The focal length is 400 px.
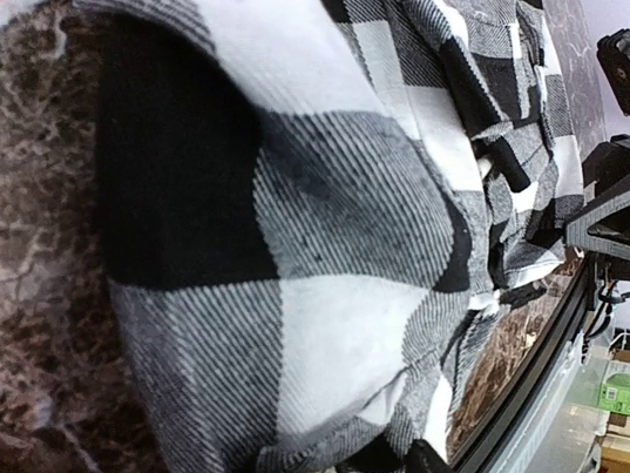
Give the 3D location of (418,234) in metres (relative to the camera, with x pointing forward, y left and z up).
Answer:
(0.070, -0.018, 0.000)

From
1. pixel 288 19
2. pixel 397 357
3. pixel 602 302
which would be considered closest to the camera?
pixel 288 19

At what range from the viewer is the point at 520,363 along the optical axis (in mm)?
233

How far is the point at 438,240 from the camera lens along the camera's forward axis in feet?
0.237

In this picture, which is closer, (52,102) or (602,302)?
(52,102)

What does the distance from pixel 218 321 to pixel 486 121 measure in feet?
0.316

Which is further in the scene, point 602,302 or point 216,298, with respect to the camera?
point 602,302

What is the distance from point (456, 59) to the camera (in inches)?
4.15

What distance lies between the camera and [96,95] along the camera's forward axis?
7.1 centimetres

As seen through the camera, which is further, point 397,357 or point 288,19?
point 397,357

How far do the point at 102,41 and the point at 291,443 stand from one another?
0.299 feet

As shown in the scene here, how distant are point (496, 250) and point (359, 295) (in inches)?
4.74

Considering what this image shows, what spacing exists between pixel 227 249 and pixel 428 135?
0.254 ft

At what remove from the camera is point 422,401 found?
0.101 m

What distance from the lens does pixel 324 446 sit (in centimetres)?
7.6

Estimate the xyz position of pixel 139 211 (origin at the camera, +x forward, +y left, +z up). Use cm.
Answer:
(5.6, 2.6, 0.4)

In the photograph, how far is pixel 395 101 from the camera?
0.108 m

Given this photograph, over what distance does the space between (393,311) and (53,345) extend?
7.0cm

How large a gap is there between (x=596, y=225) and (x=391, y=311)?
8.00 inches

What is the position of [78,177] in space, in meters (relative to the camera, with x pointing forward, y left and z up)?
(0.070, 0.047, 0.012)

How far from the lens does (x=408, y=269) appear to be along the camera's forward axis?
76 mm

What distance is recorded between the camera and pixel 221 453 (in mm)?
62

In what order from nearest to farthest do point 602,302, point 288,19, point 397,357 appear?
point 288,19 → point 397,357 → point 602,302
